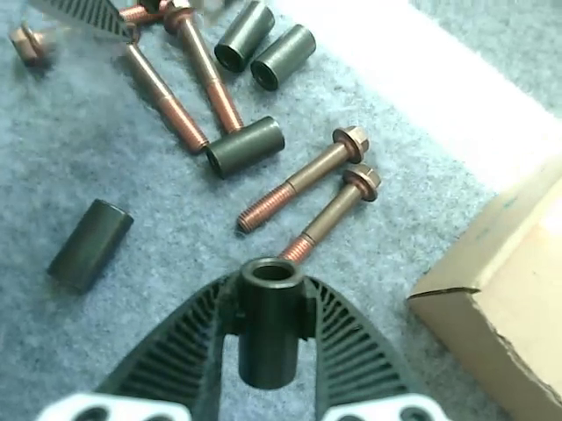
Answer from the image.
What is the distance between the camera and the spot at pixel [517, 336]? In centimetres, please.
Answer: 19.1 centimetres
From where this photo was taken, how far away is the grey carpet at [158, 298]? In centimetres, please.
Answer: 16.7 centimetres
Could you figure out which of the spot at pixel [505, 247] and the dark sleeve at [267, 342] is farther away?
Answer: the spot at pixel [505, 247]
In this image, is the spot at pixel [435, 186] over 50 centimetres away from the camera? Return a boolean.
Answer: false
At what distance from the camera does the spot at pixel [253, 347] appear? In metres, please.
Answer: 0.113 metres
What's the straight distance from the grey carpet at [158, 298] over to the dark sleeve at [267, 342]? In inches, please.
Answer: 2.9 inches
